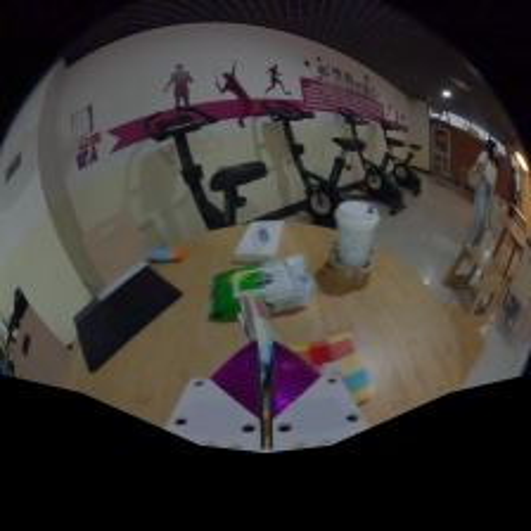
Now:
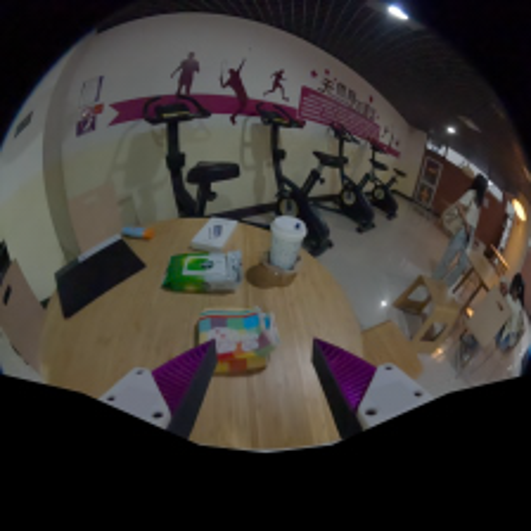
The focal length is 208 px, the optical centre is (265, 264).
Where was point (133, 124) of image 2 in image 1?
[138, 146]
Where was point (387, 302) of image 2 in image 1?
[435, 281]
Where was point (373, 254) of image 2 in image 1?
[411, 235]
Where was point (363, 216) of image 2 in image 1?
[393, 198]
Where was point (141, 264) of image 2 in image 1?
[176, 292]
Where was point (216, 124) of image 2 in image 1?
[225, 130]
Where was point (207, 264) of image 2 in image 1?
[264, 278]
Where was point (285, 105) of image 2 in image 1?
[289, 99]
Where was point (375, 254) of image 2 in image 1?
[414, 234]
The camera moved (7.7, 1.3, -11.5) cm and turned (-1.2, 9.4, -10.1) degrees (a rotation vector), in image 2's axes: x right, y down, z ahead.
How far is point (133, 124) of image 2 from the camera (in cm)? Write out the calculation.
In image 1: (138, 146)
Lens distortion: too large to triangulate
Depth ≈ 118.9 cm
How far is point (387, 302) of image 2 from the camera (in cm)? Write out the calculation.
In image 1: (435, 281)
Lens distortion: too large to triangulate
Depth ≈ 179.2 cm
